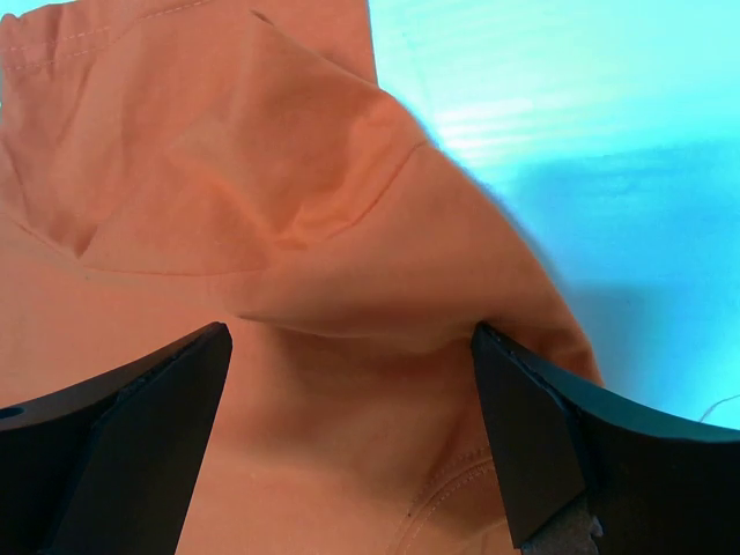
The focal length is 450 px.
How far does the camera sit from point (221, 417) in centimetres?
18.9

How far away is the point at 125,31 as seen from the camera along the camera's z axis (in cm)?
16.9

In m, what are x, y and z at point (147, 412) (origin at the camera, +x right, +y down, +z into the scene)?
(-0.047, 0.027, 0.094)

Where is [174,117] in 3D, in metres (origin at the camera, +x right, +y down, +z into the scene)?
(-0.074, -0.063, 0.170)

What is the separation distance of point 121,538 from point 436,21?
15.4 centimetres

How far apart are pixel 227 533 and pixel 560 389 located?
17.7cm

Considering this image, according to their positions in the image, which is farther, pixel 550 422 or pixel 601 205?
pixel 601 205

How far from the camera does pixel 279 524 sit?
19.2 centimetres

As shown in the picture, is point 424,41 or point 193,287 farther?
point 193,287

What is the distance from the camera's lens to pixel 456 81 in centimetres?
13.8

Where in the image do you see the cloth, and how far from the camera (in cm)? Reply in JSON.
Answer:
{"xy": [265, 152], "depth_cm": 15.7}

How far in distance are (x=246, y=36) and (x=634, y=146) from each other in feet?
0.416

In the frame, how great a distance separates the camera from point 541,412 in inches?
3.65

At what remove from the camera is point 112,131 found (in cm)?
17.9

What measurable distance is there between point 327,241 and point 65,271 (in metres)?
0.131

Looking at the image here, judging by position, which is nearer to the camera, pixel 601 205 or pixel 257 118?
pixel 601 205

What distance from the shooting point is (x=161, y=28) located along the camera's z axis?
0.540 ft

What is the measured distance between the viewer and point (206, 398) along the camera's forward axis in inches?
5.02
